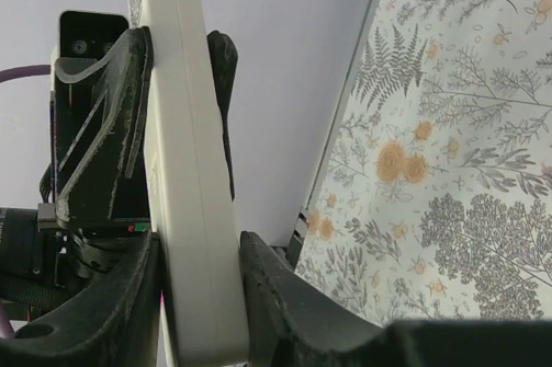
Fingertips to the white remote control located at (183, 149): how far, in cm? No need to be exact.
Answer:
3 centimeters.
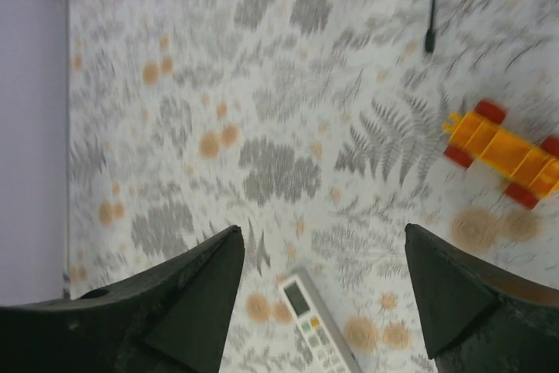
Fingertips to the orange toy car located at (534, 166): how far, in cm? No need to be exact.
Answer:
23 centimeters.
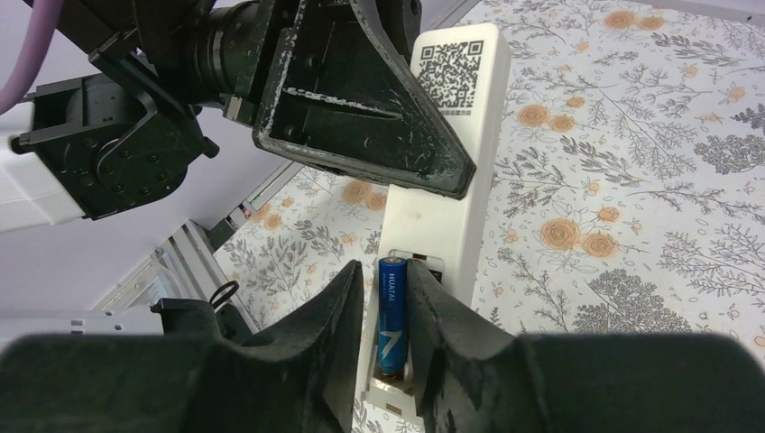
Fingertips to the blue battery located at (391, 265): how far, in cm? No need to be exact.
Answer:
1 centimeter.
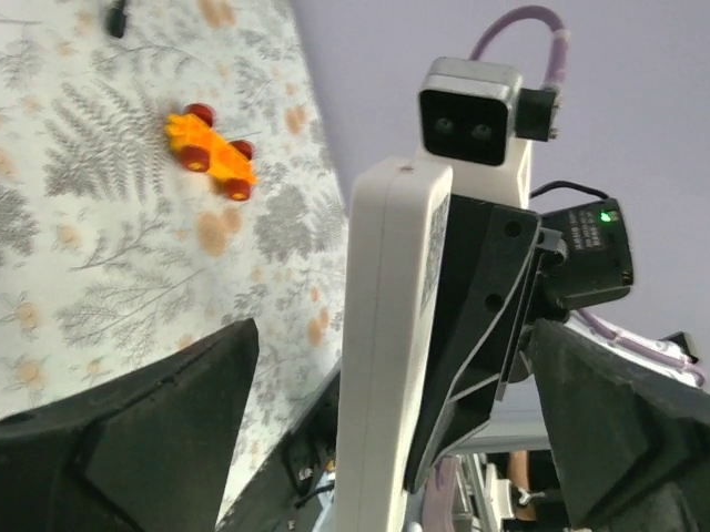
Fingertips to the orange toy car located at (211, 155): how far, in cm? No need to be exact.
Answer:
36 centimeters.
